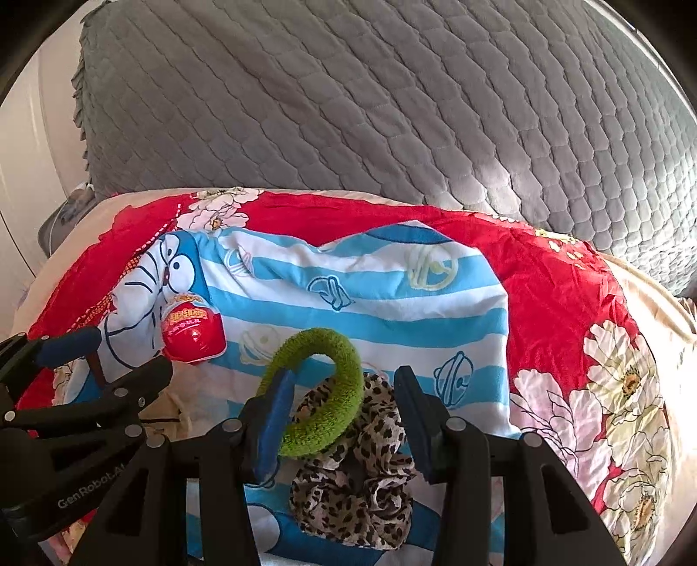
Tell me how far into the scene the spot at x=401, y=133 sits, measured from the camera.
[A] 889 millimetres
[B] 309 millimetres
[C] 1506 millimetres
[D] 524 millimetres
[B]
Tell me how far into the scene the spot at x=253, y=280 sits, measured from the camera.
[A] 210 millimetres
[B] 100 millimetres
[A]
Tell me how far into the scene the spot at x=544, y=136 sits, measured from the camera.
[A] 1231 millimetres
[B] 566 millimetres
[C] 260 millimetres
[C]
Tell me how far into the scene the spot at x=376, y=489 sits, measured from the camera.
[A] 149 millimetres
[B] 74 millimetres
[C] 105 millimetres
[C]
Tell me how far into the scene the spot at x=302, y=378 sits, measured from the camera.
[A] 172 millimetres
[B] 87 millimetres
[A]
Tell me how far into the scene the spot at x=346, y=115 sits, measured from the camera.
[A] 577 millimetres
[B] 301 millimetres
[B]
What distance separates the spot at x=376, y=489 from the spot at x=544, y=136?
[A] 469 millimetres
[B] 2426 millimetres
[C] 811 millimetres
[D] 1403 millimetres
[A]
